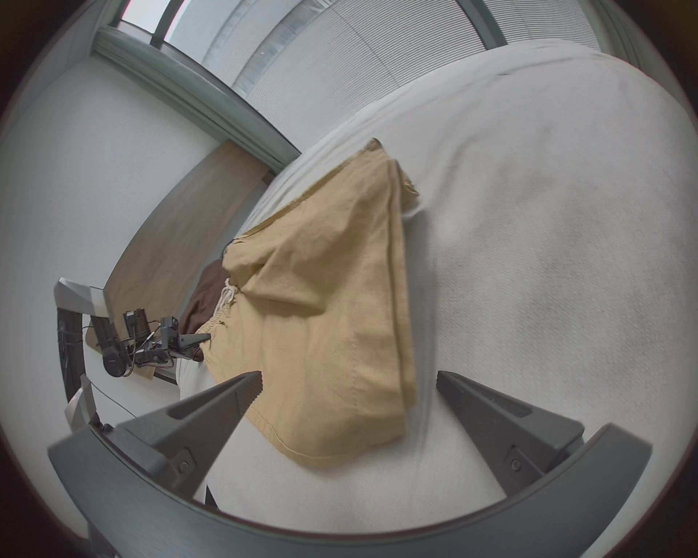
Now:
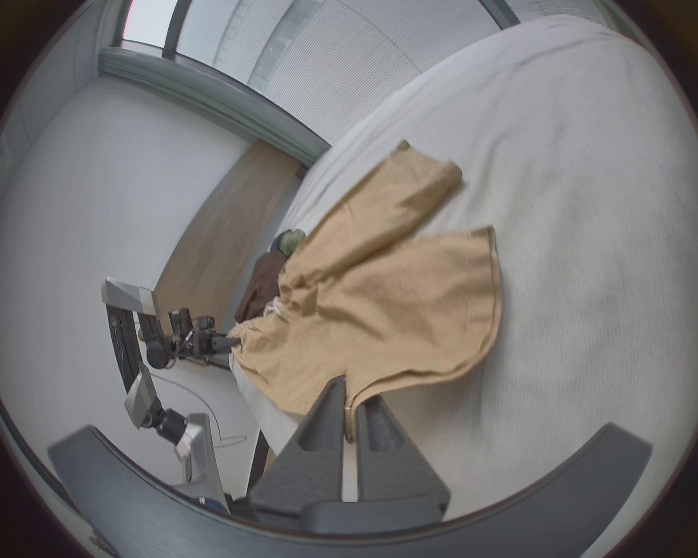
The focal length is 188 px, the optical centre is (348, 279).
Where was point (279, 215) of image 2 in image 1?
[239, 220]
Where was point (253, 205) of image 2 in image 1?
[213, 207]
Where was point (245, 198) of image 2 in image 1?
[205, 200]
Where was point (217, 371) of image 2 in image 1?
[163, 384]
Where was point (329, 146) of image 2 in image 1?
[300, 153]
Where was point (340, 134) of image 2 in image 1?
[312, 142]
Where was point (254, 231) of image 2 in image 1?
[211, 236]
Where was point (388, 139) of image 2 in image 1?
[350, 146]
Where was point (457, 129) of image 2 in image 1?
[421, 133]
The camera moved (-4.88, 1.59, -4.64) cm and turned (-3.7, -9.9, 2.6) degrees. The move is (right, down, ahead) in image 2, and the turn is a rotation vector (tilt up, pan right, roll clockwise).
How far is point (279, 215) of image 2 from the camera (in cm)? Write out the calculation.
In image 1: (239, 220)
Lens distortion: too large to triangulate
Estimated depth ≈ 117.3 cm
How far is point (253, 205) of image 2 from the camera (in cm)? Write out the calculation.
In image 1: (213, 207)
Lens distortion: too large to triangulate
Estimated depth ≈ 107.5 cm
